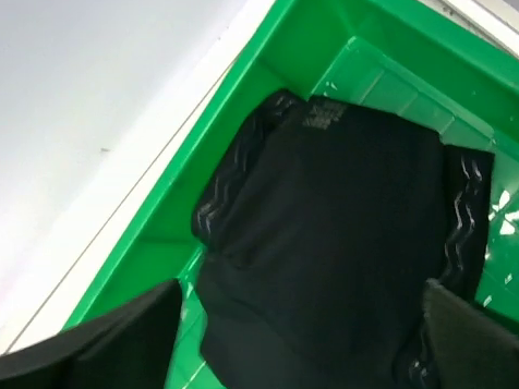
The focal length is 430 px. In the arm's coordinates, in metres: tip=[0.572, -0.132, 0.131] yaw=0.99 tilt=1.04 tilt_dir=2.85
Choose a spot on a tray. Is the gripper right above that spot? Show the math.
Tray: pixel (306, 25)
Going straight down, the gripper lands at: (372, 275)
Error right in the image ≈ -0.031 m
Error up in the image ≈ 0.138 m
Image right, in the arm's axes = (cos(yaw), sin(yaw)) = (cos(0.99), sin(0.99)) = (0.549, 0.836)
Image up, in the arm's axes = (-sin(yaw), cos(yaw)) = (-0.836, 0.549)
Move = error right · image right + error up · image up = -0.031 · (0.549, 0.836) + 0.138 · (-0.836, 0.549) = (-0.132, 0.050) m
Goal = tip + move = (0.572, -0.132) + (-0.132, 0.050) = (0.440, -0.082) m
Distance to move = √((-0.132)² + 0.050²) = 0.141 m
Lined up (within 0.02 m)? 0.141 ≥ 0.02, so no
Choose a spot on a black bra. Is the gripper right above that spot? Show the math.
Black bra: pixel (328, 276)
Going straight down, the gripper lands at: (372, 275)
Error right in the image ≈ -0.022 m
Error up in the image ≈ 0.000 m
Image right, in the arm's axes = (cos(yaw), sin(yaw)) = (cos(0.99), sin(0.99)) = (0.549, 0.836)
Image up, in the arm's axes = (-sin(yaw), cos(yaw)) = (-0.836, 0.549)
Move = error right · image right + error up · image up = -0.022 · (0.549, 0.836) + 0.000 · (-0.836, 0.549) = (-0.012, -0.018) m
Goal = tip + move = (0.572, -0.132) + (-0.012, -0.018) = (0.560, -0.150) m
Distance to move = √((-0.012)² + (-0.018)²) = 0.022 m
Lined up (within 0.02 m)? 0.022 ≥ 0.02, so no
